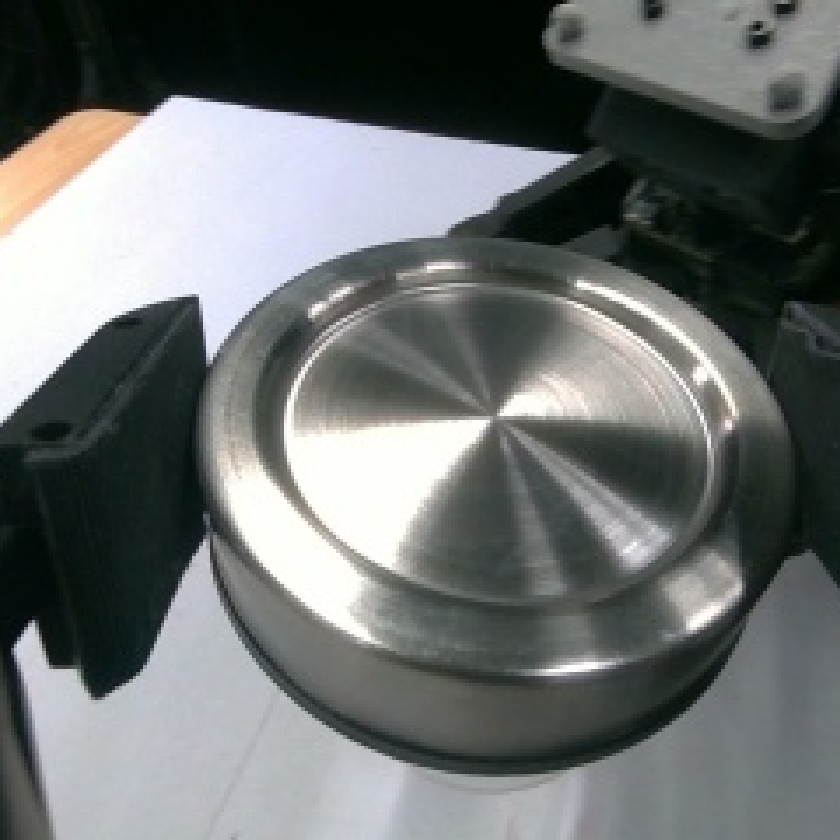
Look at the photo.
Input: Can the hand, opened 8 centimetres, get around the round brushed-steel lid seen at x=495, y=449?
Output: Yes
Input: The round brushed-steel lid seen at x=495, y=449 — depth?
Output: ~9 centimetres
